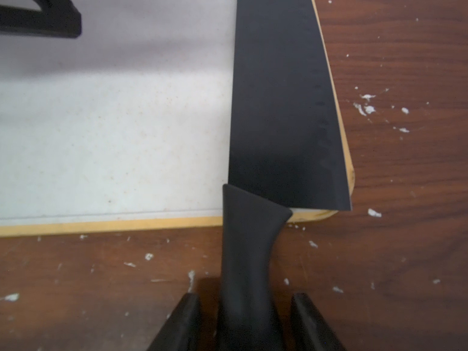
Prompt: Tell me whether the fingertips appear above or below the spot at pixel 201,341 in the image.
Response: Above.

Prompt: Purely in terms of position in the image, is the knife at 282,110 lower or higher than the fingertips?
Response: Higher.

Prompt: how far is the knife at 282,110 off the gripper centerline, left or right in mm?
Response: 30 right

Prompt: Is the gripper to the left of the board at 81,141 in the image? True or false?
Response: False.

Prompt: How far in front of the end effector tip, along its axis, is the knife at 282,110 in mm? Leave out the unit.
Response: 79

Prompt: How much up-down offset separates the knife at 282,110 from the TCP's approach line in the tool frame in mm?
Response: 67 up

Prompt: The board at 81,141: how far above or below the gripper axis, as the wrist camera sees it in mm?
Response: 52 up

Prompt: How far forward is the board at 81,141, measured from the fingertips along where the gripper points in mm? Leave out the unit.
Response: 61

